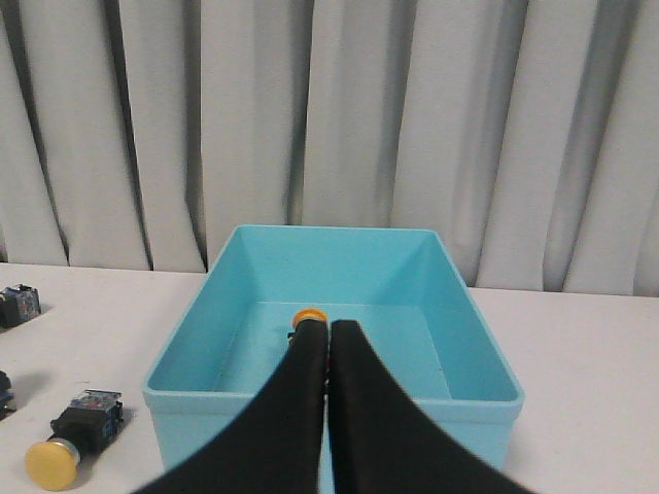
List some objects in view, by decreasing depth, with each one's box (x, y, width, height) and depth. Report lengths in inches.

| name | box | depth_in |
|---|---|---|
| gray curtain | [0, 0, 659, 295] | 24.4 |
| light blue bin | [143, 225, 380, 243] | 24.2 |
| black motor with yellow cap | [25, 390, 98, 101] | 15.5 |

